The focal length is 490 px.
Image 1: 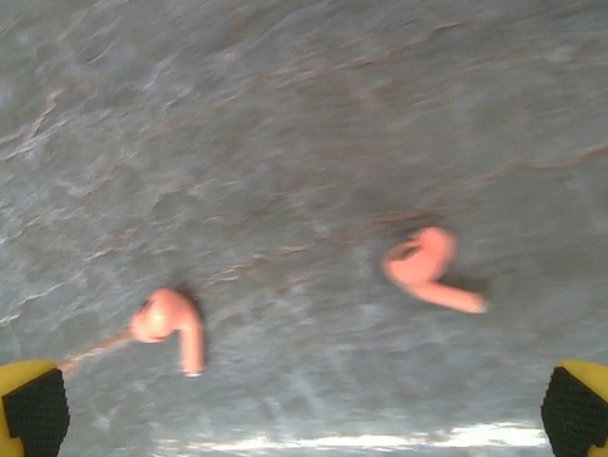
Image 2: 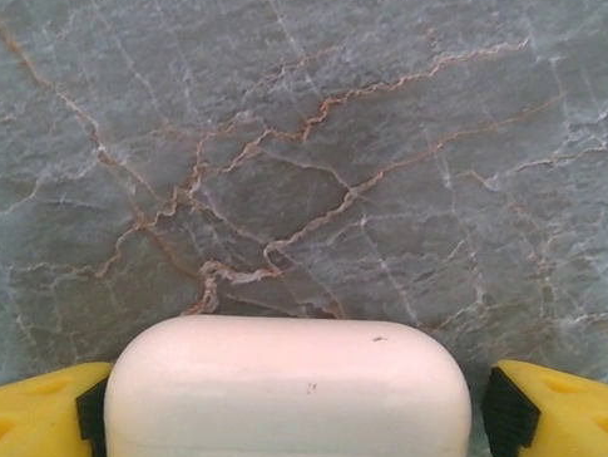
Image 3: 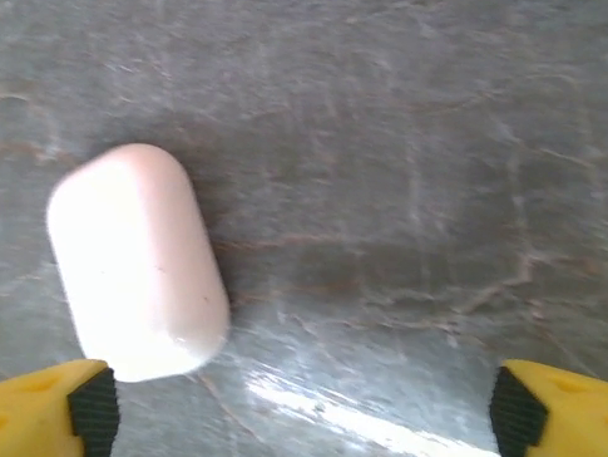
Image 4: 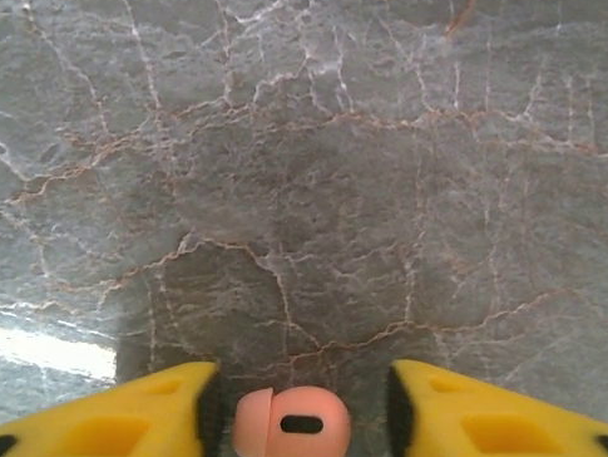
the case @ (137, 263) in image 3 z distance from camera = 11.8 cm
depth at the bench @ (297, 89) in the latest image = 8.7 cm
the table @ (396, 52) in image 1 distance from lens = 16.3 cm
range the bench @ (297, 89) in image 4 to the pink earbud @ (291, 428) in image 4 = 6.0 cm
